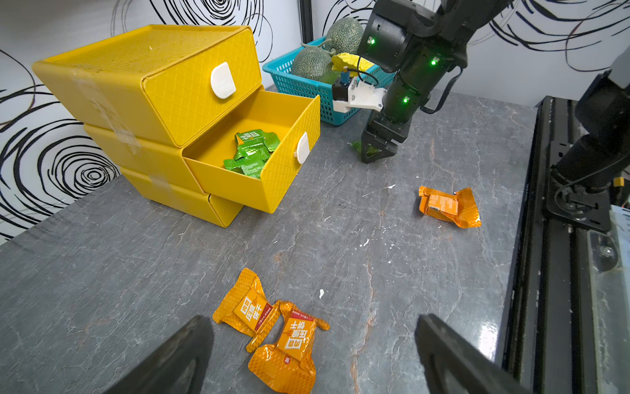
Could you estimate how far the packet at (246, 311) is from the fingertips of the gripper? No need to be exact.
around 20 cm
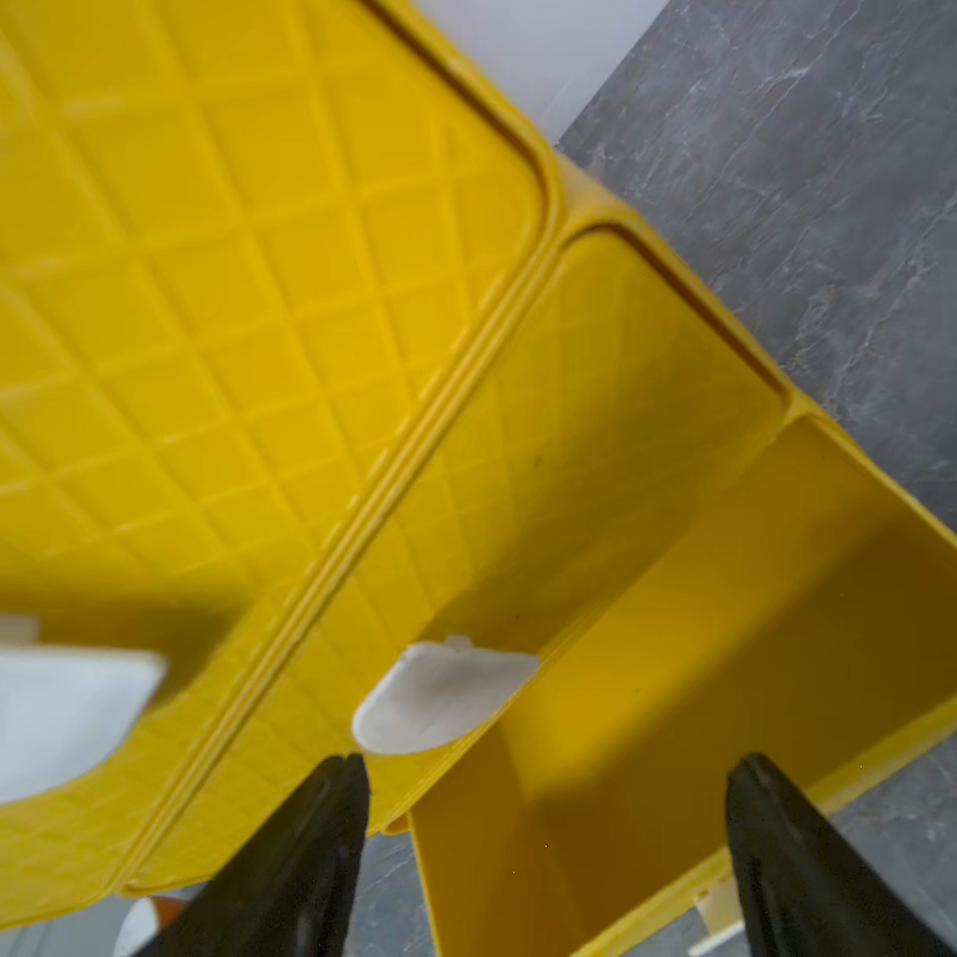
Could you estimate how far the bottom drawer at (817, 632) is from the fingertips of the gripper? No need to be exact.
around 11 cm
